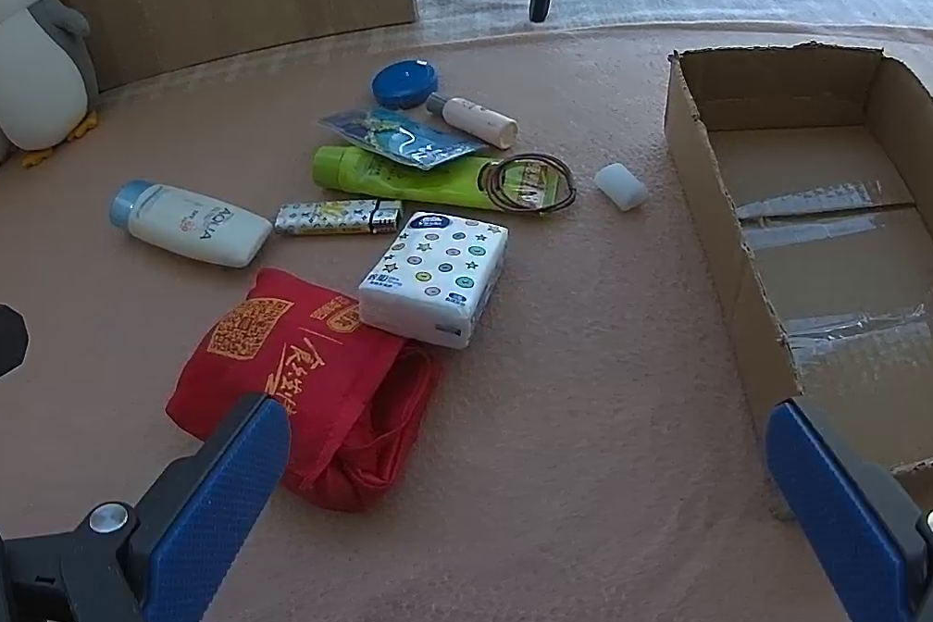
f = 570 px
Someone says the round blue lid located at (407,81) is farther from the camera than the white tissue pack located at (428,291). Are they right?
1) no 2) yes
2
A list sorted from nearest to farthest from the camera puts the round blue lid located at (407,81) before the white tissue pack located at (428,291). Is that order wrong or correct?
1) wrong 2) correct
1
